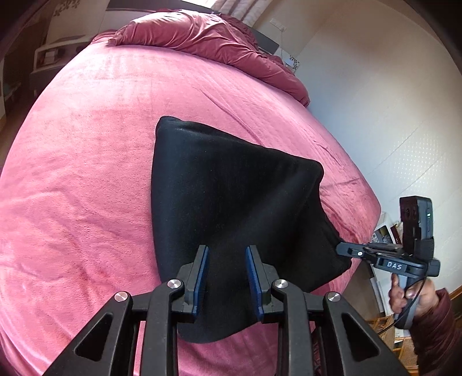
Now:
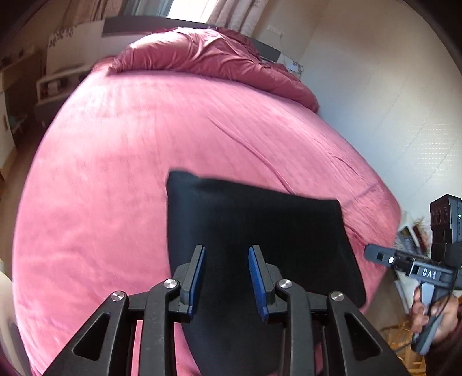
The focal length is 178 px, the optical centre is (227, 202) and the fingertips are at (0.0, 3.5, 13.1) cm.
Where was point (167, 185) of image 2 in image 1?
[156, 131]
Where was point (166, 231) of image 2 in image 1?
[151, 173]
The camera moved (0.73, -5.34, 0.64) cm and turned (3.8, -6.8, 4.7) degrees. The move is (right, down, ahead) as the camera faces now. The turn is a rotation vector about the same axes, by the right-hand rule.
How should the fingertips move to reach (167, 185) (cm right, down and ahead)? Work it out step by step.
Same point in image 1: (156, 131)
Lens distortion: too large to triangulate
Depth by eye: about 26.9 cm
Right of the camera: about -9.6 cm
Down from the camera: about -2.7 cm
From the fingertips = (right, down, depth) - fingertips = (-9.6, -2.7, 26.9) - (0.0, 3.5, 13.1) = (-9.6, -6.2, 13.8) cm
If I closed now, would that point be between the fingertips? no
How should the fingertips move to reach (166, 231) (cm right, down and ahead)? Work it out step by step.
Same point in image 1: (151, 173)
Lens distortion: small
Corrected for the turn = (151, 173) rotated by (-3.8, 6.8, -4.7) degrees = (174, 191)
Shift in y = 191 - 231 = -40 px
Pixels from centre = 191 - 202 = -11 px
Depth = (focal length * move down - pixels from centre * move ahead) / shift = (178 * (-5.34) - (-11) * 0.64) / (-40) = (-950.52 - (-7.04)) / (-40) = -943.48 / (-40) = 23.6 cm
Right of the camera: about -8.5 cm
Down from the camera: about 4.0 cm
From the fingertips = (right, down, depth) - fingertips = (-8.5, 4.0, 23.6) - (0.0, 3.5, 13.1) = (-8.5, 0.5, 10.5) cm
If I closed now, would that point be between the fingertips? no
